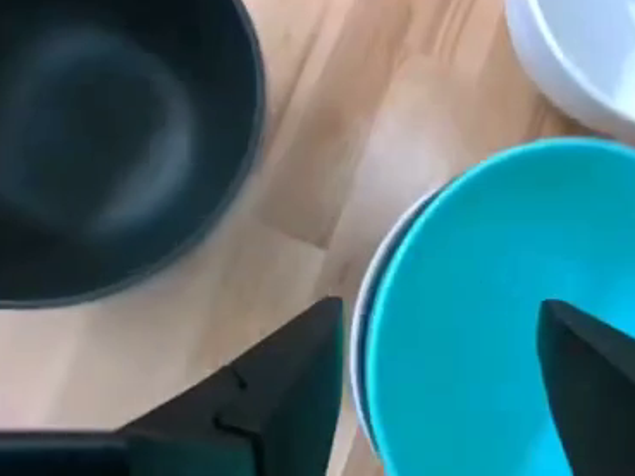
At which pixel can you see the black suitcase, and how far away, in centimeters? no black suitcase in view
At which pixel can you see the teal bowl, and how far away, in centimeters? [518, 277], 23.3 cm
